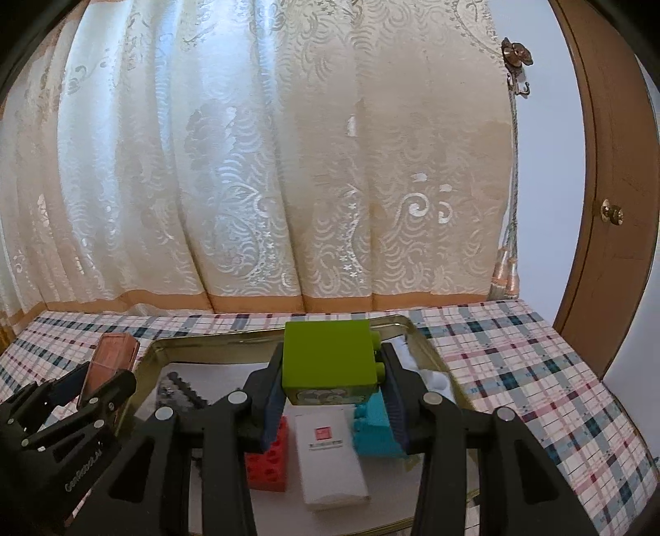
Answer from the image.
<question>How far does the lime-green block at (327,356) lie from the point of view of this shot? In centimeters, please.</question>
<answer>10 centimeters.</answer>
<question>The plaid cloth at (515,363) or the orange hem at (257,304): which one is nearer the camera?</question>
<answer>I'd say the plaid cloth.</answer>
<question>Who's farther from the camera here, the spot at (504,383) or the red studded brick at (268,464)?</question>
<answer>That would be the spot at (504,383).</answer>
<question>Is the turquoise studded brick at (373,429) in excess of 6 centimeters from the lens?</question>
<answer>Yes.</answer>
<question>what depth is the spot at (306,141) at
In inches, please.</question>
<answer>10 inches, roughly.</answer>
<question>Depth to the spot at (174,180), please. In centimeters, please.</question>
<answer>I'd say 27 centimeters.</answer>
